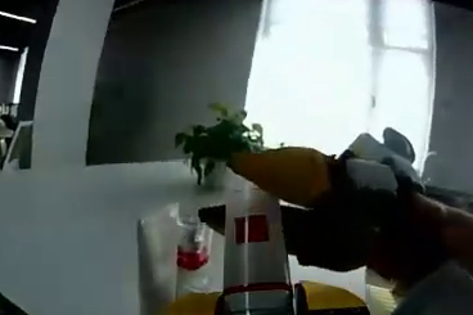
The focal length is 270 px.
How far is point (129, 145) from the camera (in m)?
3.112
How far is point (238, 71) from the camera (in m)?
2.672
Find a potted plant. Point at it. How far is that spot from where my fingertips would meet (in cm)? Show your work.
Where the fingertips would meet: pixel (247, 265), depth ≈ 12.4 cm
Potted plant: pixel (208, 147), depth ≈ 105.3 cm
Ahead = object depth - fingertip depth = 105.3 - 12.4 = 92.9 cm
Right of the fingertips ≈ -16.7 cm
Down from the fingertips ≈ -10.2 cm
Distance = sqrt(ahead^2 + right^2 + down^2) = sqrt(92.9^2 + (-16.7)^2 + (-10.2)^2) = 94.9 cm
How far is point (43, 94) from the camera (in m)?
2.032
